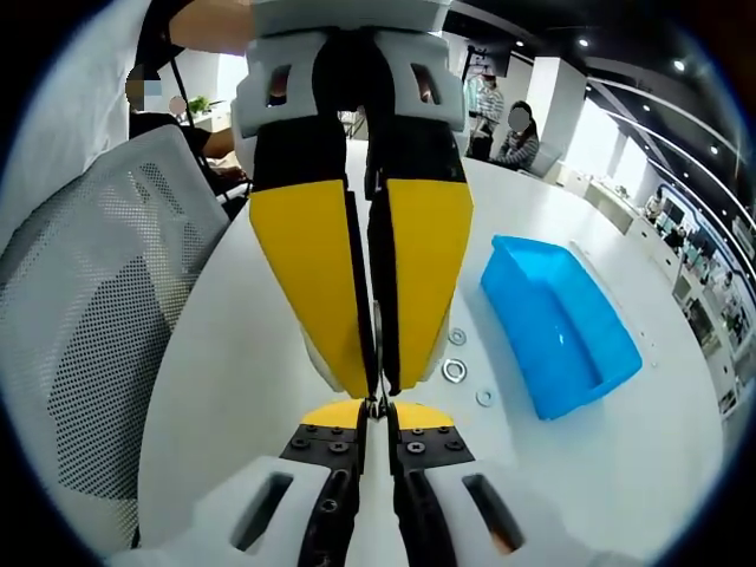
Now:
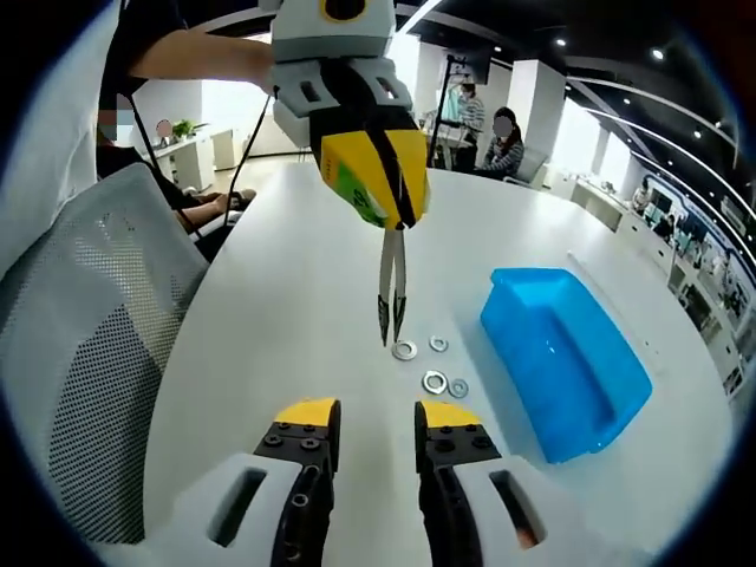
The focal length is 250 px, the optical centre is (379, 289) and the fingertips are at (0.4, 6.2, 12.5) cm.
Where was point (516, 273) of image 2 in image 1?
[516, 242]
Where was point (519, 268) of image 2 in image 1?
[519, 238]
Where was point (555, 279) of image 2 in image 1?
[553, 253]
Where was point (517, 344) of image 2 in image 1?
[514, 306]
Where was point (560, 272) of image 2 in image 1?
[559, 248]
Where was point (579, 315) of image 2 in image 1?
[575, 291]
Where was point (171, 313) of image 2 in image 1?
[183, 278]
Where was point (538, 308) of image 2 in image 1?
[536, 281]
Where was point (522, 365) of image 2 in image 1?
[518, 326]
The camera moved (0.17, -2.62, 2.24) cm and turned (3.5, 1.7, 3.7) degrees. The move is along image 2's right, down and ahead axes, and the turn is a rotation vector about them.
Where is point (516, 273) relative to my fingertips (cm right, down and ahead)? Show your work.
Match in image 1: (516, 242)
Lens distortion: too large to triangulate
Depth by eye ≈ 20.0 cm
Right of the camera ≈ 12.3 cm
Down from the camera ≈ -1.4 cm
Offset = (right, down, depth) − fingertips = (12.3, -1.4, 20.0) − (0.4, 6.2, 12.5) = (11.9, -7.6, 7.5) cm
Between the fingers? no
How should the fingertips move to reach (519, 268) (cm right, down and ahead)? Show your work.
Match in image 1: (519, 238)
Lens distortion: too large to triangulate
Depth by eye ≈ 20.2 cm
Right of the camera ≈ 12.7 cm
Down from the camera ≈ -1.9 cm
Offset = (right, down, depth) − fingertips = (12.7, -1.9, 20.2) − (0.4, 6.2, 12.5) = (12.3, -8.1, 7.7) cm
Between the fingers? no
